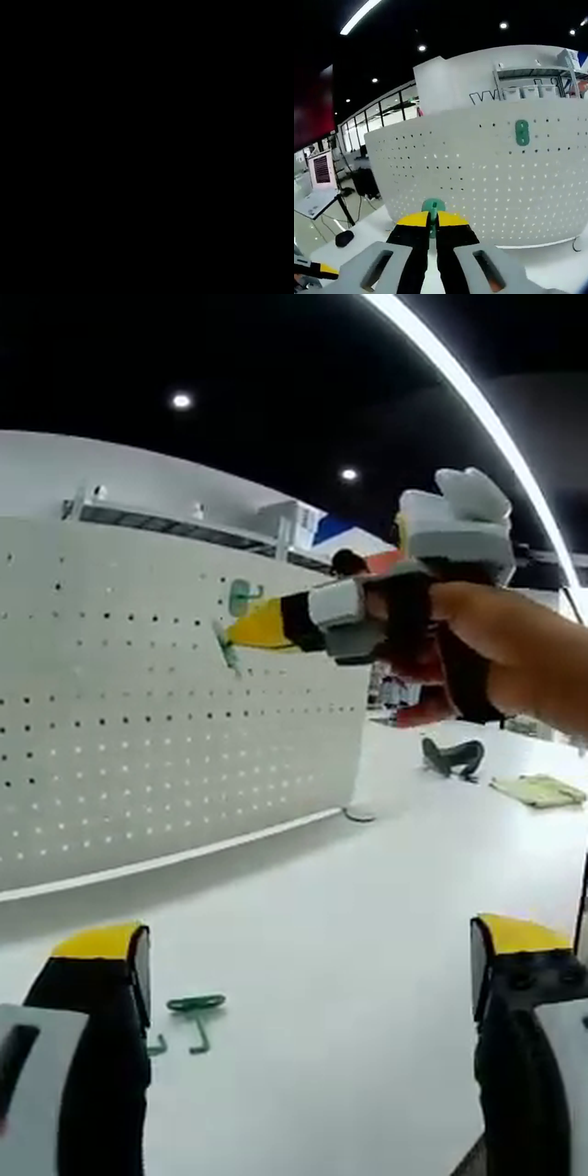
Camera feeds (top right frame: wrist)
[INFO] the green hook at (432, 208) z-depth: 12 centimeters
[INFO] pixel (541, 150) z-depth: 18 centimeters
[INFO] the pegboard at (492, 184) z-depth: 24 centimeters
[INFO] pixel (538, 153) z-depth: 18 centimeters
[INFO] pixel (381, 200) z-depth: 202 centimeters
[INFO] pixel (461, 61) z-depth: 231 centimeters
